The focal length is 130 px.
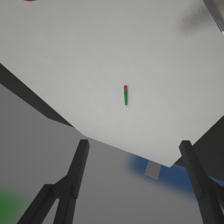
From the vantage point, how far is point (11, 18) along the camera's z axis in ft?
1.068

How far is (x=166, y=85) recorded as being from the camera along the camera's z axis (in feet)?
0.917

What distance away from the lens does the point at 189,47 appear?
193mm

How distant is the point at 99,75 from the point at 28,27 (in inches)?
7.54

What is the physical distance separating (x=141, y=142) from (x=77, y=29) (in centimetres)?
60.1

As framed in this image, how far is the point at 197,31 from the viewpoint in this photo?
0.171m

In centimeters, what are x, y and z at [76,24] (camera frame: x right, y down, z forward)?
(-6.6, -16.7, 25.8)

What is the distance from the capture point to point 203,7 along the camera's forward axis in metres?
0.149

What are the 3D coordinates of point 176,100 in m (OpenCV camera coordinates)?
(0.163, -0.029, 0.305)

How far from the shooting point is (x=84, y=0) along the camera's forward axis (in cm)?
21.3

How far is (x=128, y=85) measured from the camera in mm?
340

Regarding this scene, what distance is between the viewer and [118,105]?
1.509 feet

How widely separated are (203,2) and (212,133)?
2.019 metres

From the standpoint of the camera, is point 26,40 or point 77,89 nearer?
point 26,40

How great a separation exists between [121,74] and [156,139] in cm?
39.1

